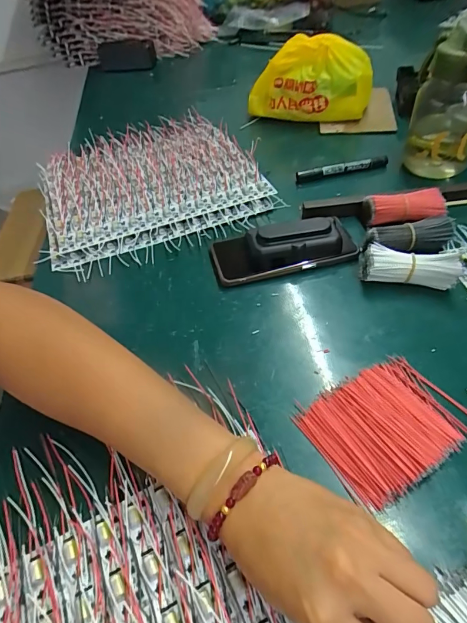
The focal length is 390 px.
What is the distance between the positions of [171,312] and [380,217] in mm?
269

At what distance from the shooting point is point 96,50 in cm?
94.4

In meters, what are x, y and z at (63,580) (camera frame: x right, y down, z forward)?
(-0.111, 0.177, 0.255)

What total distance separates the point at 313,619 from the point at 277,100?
2.272 feet

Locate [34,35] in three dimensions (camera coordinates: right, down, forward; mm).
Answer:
(-492, -682, 961)

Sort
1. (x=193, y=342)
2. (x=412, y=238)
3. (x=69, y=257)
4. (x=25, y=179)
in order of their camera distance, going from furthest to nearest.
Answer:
1. (x=25, y=179)
2. (x=69, y=257)
3. (x=412, y=238)
4. (x=193, y=342)

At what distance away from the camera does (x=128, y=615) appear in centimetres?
24.3

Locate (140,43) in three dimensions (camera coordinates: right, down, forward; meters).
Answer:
(-0.227, -0.652, 0.949)

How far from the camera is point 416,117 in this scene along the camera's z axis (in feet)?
1.736

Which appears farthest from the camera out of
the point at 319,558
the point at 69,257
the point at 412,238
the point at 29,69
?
the point at 29,69

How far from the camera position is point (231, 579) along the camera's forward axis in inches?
9.72

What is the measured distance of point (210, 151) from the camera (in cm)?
59.7

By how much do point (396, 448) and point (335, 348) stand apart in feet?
0.358

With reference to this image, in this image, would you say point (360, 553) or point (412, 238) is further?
point (412, 238)

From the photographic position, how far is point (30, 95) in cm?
111.0

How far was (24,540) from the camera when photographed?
0.271 meters

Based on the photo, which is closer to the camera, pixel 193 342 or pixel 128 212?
pixel 193 342

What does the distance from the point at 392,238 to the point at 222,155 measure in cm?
29.9

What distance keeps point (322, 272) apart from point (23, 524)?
14.08 inches

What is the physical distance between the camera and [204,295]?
1.402 feet

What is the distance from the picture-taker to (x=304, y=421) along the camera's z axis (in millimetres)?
321

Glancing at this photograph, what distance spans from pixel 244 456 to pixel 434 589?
0.388 ft

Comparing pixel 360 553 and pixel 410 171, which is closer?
pixel 360 553
